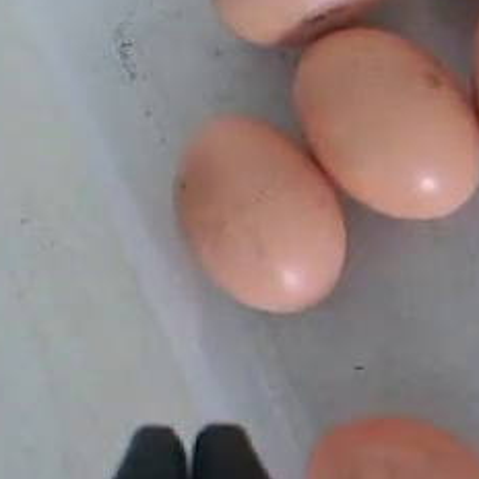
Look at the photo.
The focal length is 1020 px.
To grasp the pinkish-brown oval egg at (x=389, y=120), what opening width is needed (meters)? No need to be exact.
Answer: 0.04
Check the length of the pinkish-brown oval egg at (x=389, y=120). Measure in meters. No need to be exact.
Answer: 0.06
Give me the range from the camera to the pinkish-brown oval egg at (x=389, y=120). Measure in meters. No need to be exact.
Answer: 0.26
